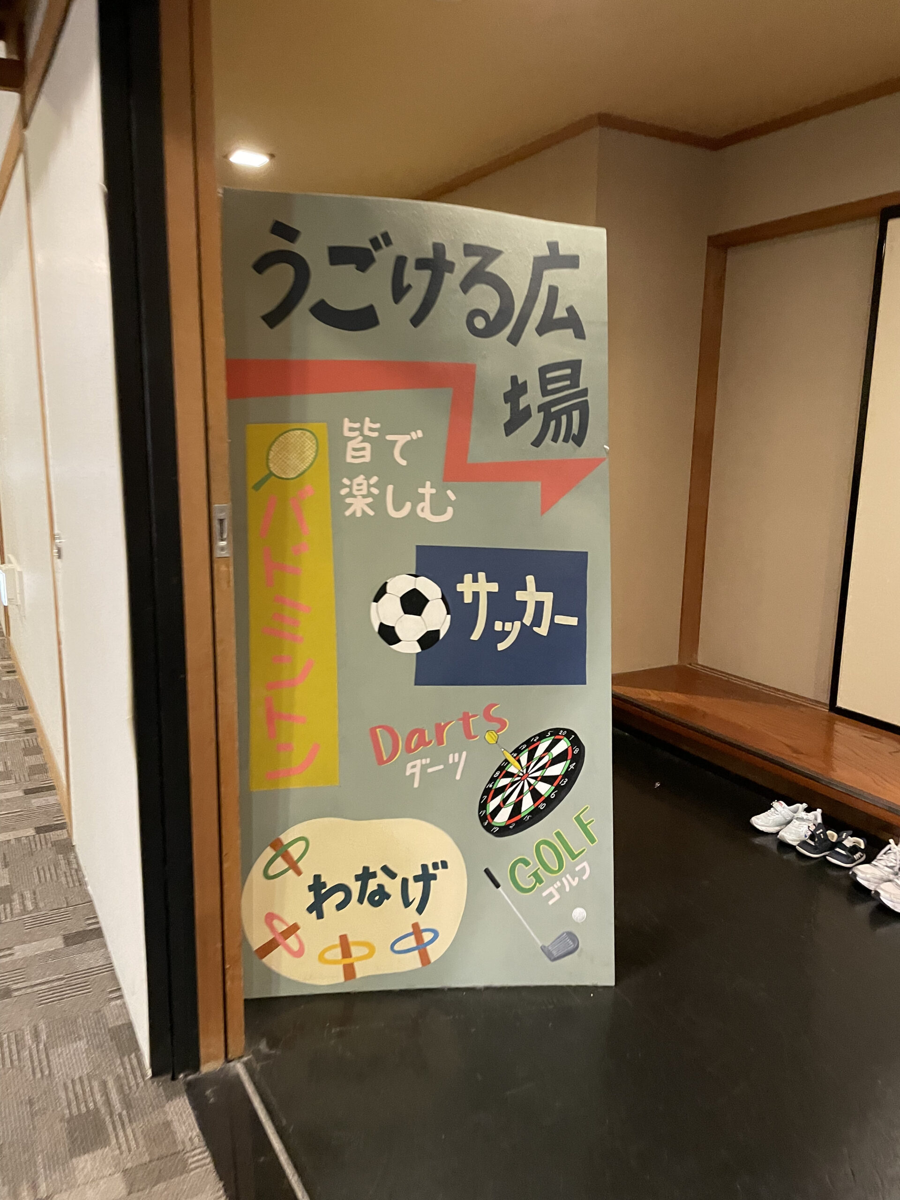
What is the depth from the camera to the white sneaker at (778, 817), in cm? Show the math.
Opposite edges: (763, 832), (804, 803)
True size parallel to the image plane ≈ 17.2 cm
Apparent size = sqrt((804 - 763)^2 + (832 - 803)^2) = 50 px
Focal length ≈ 900 px
Distance = focal length * true size / apparent size = 900 * 17.2 / 50 = 309.6 cm
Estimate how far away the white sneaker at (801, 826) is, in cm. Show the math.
Opposite edges: (817, 810), (785, 843)
True size parallel to the image plane ≈ 15.5 cm
Apparent size = sqrt((817 - 785)^2 + (843 - 810)^2) = 46 px
Distance = focal length * true size / apparent size = 900 * 15.5 / 46 = 303.3 cm
